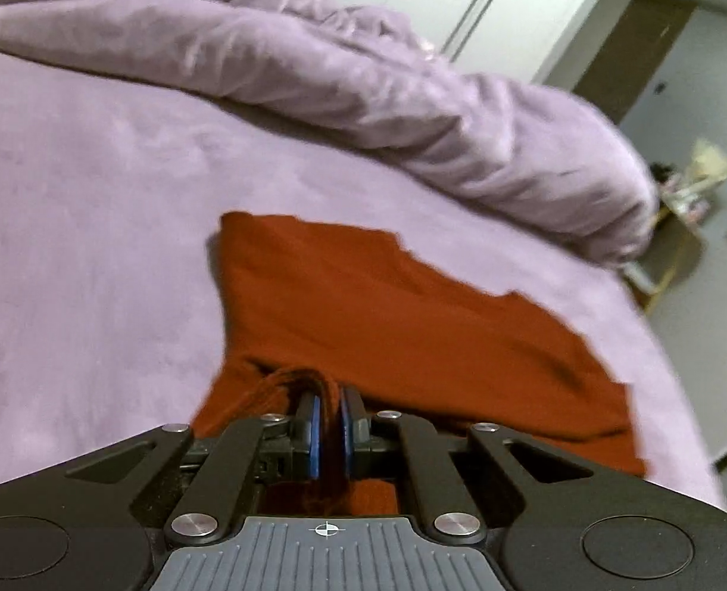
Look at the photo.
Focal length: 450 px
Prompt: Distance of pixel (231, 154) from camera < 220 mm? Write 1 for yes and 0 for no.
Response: 0

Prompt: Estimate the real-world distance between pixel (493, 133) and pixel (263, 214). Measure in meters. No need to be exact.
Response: Straight line: 0.42 m.

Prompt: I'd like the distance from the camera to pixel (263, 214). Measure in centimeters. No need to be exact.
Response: That's 40 cm.

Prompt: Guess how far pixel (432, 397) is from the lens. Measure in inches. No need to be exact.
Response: Close to 12 in.

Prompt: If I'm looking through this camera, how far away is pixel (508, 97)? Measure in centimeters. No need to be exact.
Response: The camera is 73 cm from pixel (508, 97).

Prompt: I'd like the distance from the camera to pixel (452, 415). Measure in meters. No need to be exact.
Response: Estimated at 0.29 m.

